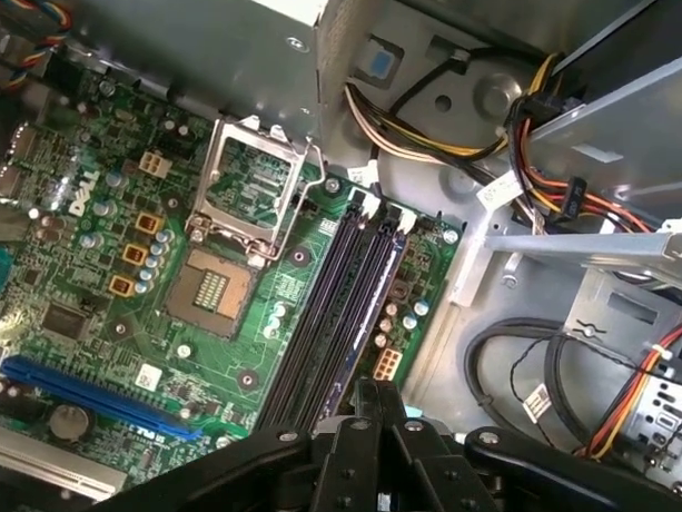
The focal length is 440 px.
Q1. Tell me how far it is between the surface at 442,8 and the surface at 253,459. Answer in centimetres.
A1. ~24.7cm

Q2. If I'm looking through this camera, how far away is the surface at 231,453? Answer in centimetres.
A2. ~9.8cm

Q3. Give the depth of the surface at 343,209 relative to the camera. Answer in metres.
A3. ~0.240m

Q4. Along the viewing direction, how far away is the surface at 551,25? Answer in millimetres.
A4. ~211mm

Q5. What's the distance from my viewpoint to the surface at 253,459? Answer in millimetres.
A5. ~97mm

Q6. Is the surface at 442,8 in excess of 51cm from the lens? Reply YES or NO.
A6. NO

